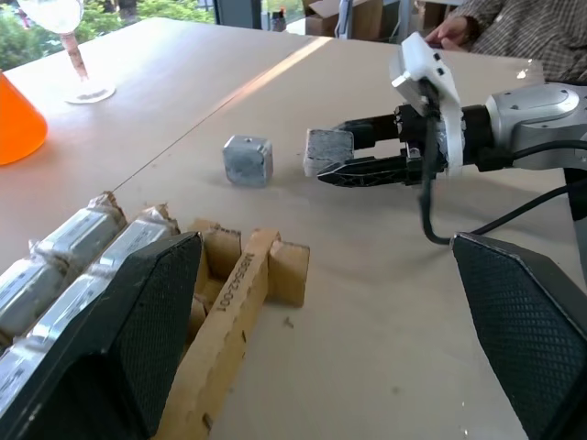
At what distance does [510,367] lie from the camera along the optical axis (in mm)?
74

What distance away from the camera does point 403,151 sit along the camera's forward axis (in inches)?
11.16

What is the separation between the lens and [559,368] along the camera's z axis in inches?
2.41

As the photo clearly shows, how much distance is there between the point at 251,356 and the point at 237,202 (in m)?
0.144

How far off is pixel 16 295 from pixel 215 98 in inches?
13.90

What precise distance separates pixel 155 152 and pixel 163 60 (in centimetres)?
28.6

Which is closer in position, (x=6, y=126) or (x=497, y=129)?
(x=497, y=129)

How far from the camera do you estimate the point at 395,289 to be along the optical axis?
0.807ft

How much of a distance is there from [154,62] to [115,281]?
0.613m

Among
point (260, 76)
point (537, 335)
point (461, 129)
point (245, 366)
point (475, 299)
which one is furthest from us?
point (260, 76)

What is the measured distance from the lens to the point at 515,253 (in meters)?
0.076

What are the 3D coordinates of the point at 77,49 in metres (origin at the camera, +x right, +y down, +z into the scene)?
(-0.263, -0.208, 0.434)

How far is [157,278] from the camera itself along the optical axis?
0.073 metres

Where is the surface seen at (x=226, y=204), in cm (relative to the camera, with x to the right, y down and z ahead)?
(-6.0, -1.3, 31.7)

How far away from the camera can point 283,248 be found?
0.723ft

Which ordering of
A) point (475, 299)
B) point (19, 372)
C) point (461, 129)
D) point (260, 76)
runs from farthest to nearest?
point (260, 76) > point (461, 129) > point (19, 372) > point (475, 299)

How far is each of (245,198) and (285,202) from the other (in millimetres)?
37

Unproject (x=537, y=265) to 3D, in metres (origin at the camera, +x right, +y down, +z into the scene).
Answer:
(0.048, 0.009, 0.071)

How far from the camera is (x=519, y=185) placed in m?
0.318

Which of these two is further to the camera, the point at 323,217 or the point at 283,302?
the point at 323,217

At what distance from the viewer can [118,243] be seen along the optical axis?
217 millimetres

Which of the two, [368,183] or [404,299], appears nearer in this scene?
[404,299]

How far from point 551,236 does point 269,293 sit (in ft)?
0.711
